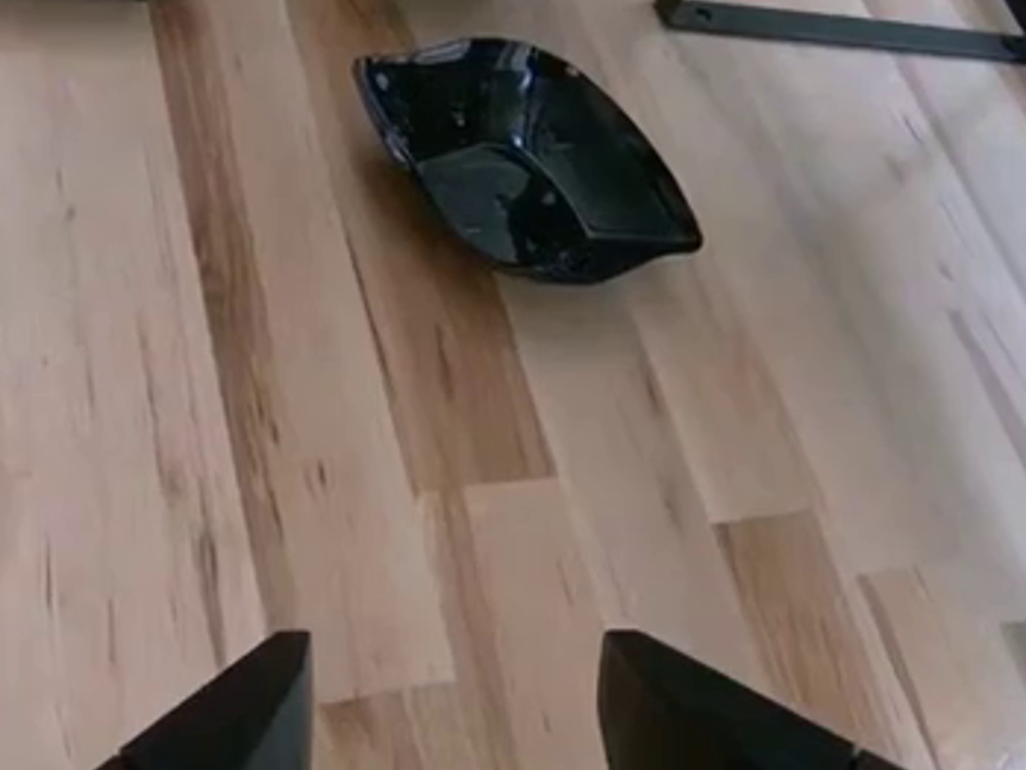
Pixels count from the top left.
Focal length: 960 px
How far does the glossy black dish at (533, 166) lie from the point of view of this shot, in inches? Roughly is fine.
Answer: Looking through the camera, the glossy black dish at (533, 166) is about 11 inches away.
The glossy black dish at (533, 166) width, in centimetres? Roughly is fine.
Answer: The breadth of the glossy black dish at (533, 166) is about 8 centimetres.
